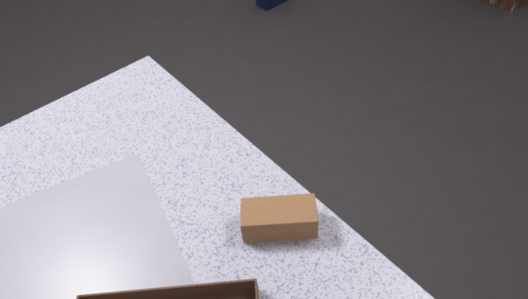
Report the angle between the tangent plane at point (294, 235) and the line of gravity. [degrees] 0
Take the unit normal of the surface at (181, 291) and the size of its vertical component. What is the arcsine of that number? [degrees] 0
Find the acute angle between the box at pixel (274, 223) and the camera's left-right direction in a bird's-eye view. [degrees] 2
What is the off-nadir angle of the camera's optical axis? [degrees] 42
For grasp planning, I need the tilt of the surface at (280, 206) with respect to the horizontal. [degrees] 0
